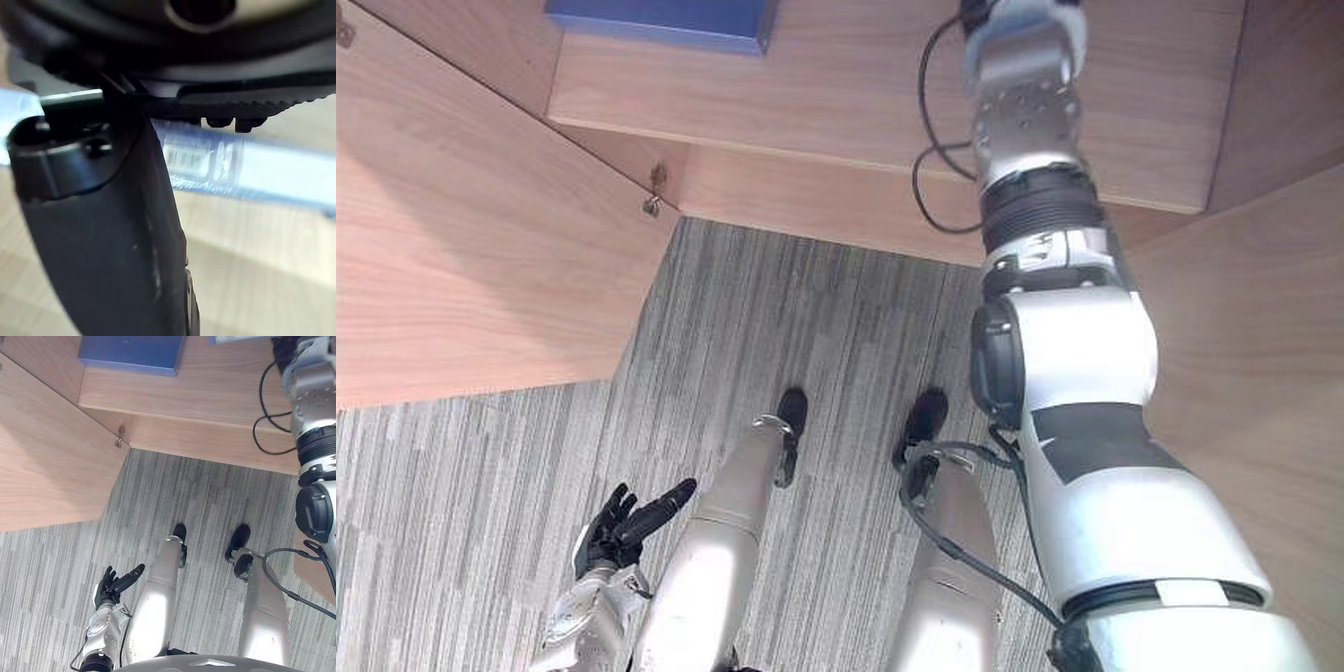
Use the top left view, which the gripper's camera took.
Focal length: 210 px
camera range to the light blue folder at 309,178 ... 8 centimeters
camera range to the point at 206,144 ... 9 centimeters
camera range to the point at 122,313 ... 5 centimeters
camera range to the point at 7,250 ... 25 centimeters
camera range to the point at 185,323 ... 7 centimeters
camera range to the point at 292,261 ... 28 centimeters
